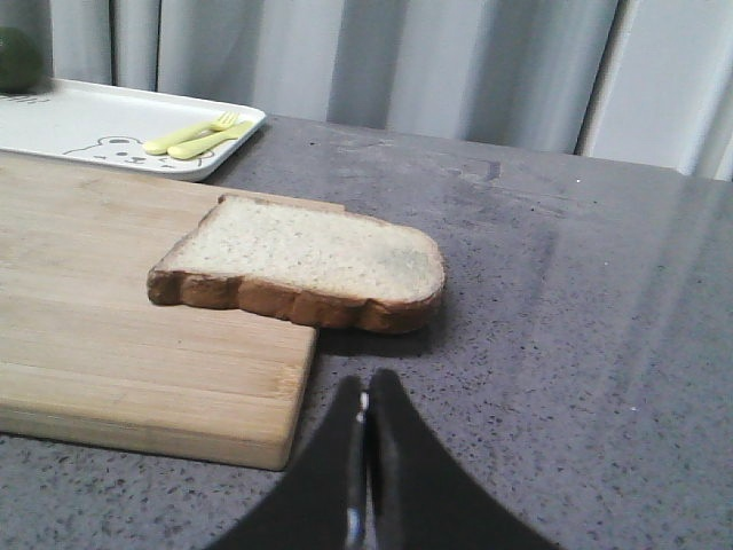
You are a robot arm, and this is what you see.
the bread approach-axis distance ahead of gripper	16.1 centimeters.
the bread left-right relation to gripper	Left.
